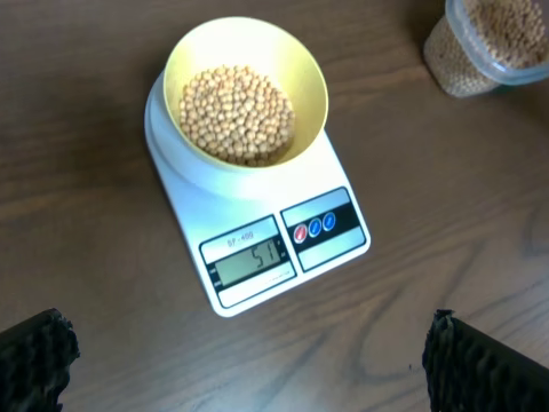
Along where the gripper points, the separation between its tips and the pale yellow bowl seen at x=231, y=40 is 9.6 inches.
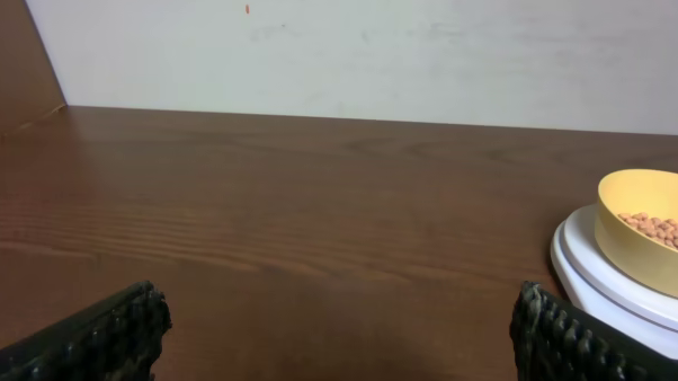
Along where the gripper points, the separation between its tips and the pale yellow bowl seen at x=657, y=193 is 8.2 inches.
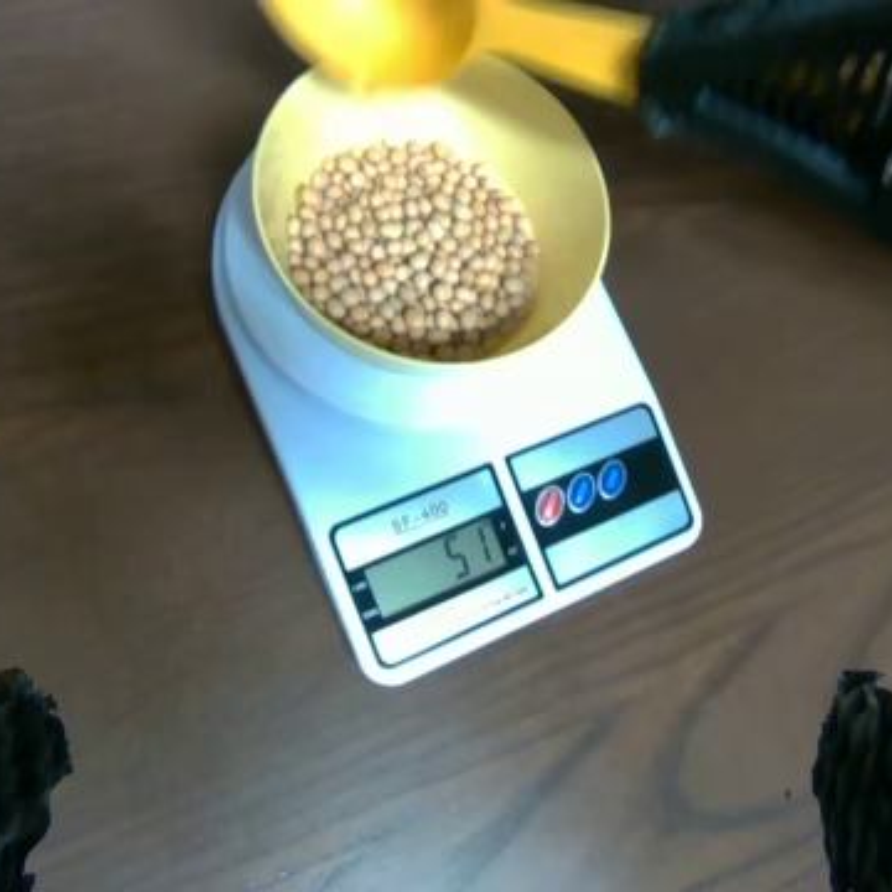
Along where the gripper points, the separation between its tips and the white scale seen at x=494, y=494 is 7.8 inches.
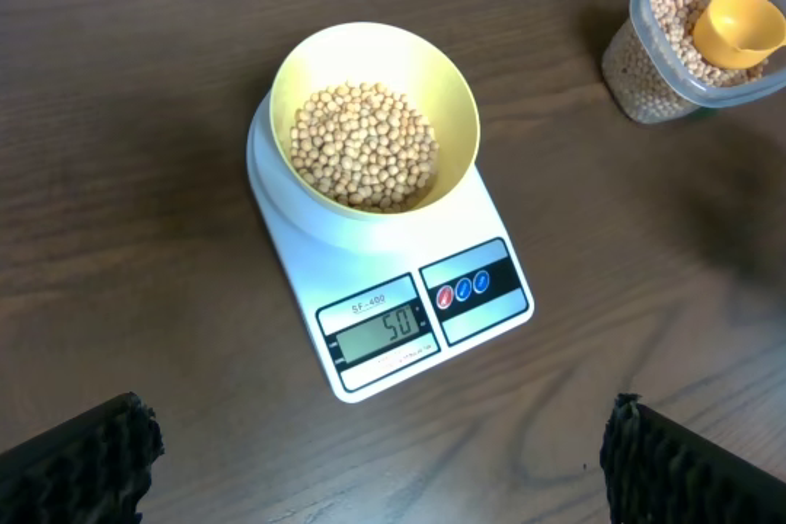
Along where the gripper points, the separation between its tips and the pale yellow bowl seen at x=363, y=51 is 9.6 inches.
